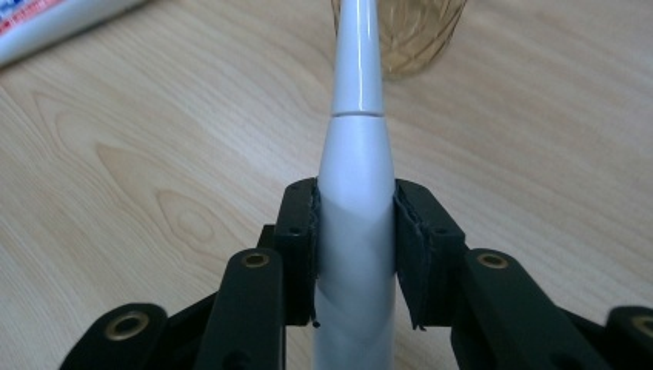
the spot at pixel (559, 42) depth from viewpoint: 19.6 centimetres
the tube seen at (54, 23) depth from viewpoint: 22.4 centimetres
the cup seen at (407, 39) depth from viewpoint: 17.6 centimetres
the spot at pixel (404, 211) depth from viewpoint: 8.9 centimetres
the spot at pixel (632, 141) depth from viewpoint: 17.3 centimetres
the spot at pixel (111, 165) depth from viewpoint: 20.4 centimetres
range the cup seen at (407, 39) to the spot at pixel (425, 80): 3.1 centimetres
